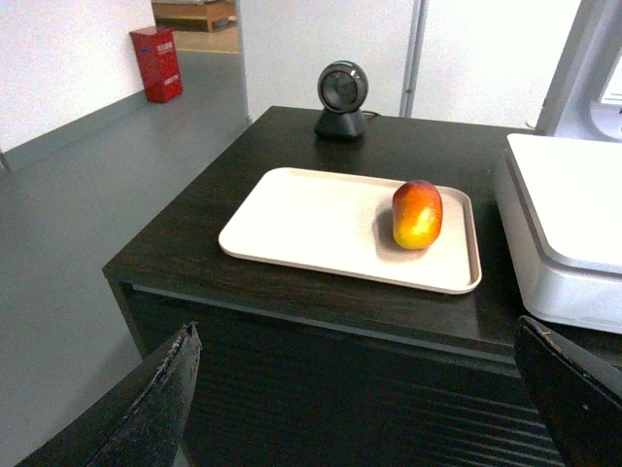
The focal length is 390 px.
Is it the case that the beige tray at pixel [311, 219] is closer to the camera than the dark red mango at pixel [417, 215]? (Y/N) N
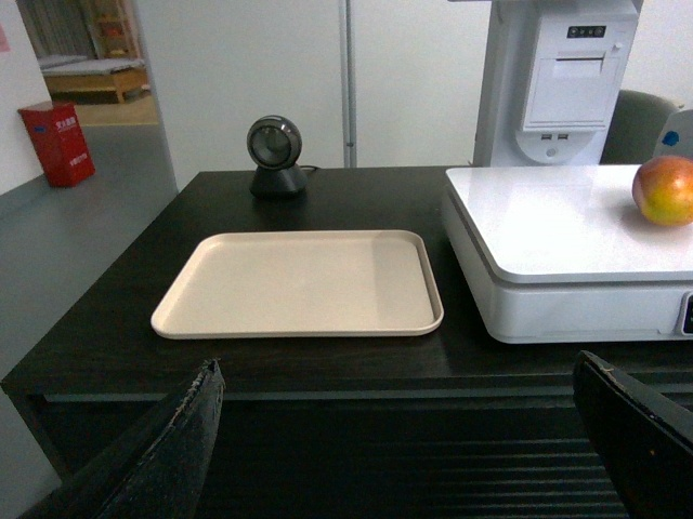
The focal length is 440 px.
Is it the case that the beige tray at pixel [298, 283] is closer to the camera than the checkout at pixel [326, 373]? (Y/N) N
